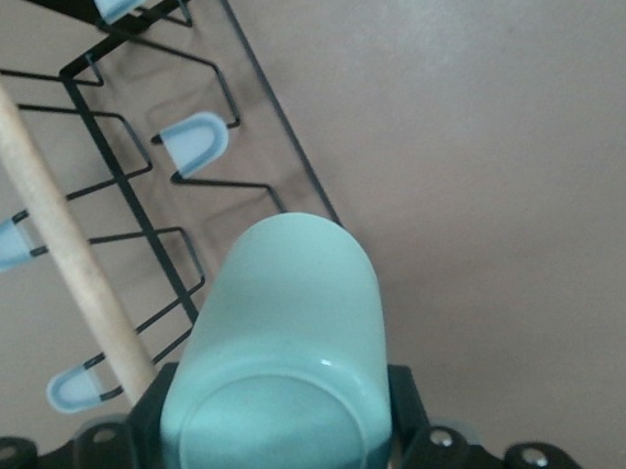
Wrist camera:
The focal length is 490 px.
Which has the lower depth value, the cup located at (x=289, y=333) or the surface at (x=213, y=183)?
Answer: cup located at (x=289, y=333)
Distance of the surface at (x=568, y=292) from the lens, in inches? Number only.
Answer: 12.6
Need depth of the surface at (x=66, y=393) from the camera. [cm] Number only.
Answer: 24.9
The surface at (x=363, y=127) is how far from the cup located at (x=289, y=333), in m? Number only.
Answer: 0.229
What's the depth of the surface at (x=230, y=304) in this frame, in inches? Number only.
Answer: 5.5
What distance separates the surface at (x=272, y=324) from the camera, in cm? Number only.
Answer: 12.5
